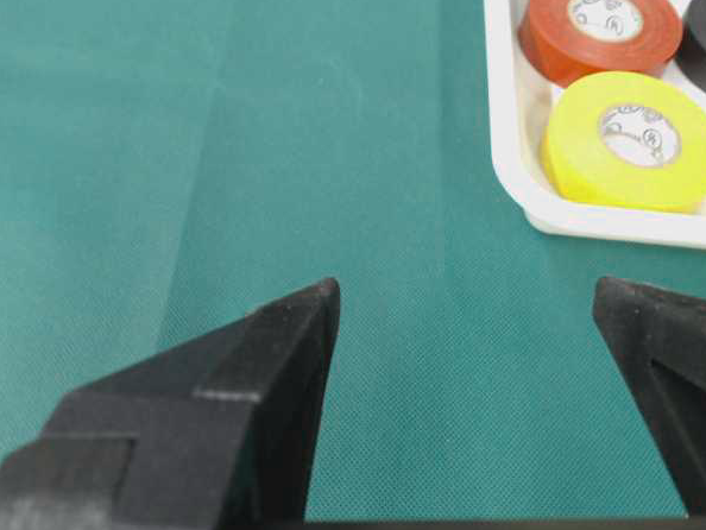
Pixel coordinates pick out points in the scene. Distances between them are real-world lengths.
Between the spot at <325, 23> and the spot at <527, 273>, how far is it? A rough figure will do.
Approximately 6 in
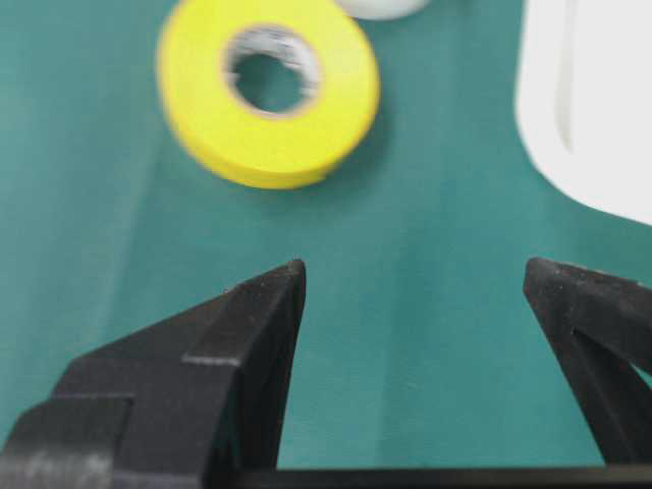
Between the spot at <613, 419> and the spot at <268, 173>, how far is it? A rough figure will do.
Approximately 5 in
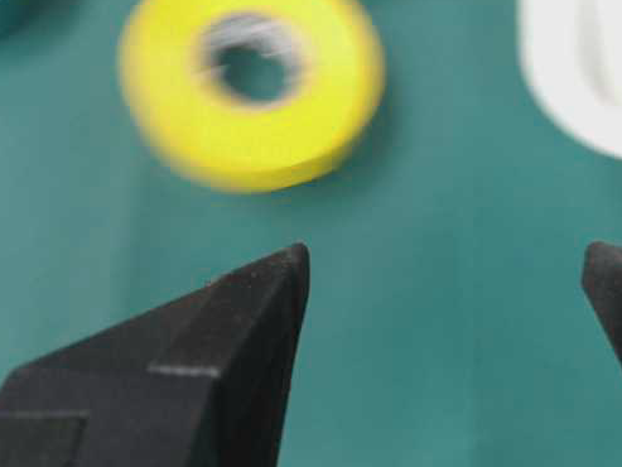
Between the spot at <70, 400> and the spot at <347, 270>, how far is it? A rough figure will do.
Approximately 7 in
